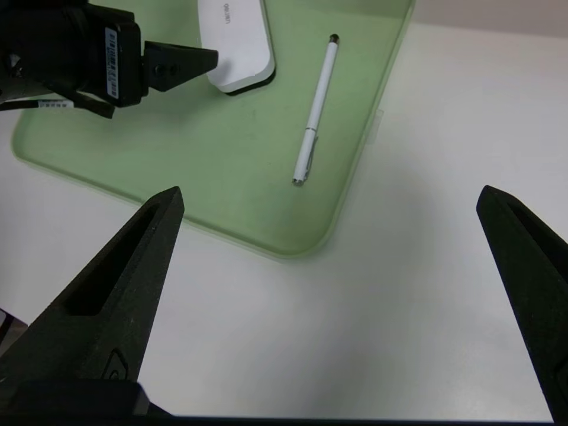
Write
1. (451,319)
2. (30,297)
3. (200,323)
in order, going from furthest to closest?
(30,297)
(200,323)
(451,319)

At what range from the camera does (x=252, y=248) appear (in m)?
0.31

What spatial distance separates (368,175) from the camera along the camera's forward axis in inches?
11.68

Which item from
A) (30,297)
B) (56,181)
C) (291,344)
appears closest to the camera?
(291,344)

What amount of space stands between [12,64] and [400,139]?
0.25 metres

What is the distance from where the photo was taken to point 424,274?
26.4 cm

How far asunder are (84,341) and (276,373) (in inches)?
9.26

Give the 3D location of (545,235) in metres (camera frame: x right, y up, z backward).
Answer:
(0.061, -0.005, -0.087)

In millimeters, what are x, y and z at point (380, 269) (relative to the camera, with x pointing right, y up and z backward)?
(69, -41, -275)

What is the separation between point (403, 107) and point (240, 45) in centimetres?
15.0

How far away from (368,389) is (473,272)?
10.6cm

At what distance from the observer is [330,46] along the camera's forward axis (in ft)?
1.08

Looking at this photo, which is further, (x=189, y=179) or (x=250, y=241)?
(x=189, y=179)

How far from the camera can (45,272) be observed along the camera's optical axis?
1.241 ft

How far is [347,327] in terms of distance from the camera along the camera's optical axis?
0.892ft

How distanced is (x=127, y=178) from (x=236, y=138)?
11.6 cm

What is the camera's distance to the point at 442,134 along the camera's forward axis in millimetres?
286

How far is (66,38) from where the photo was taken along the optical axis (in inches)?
8.93

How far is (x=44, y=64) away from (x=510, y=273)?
251 millimetres

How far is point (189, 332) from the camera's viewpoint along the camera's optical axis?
312 mm

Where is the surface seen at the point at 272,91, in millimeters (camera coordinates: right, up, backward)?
(-10, 109, -345)
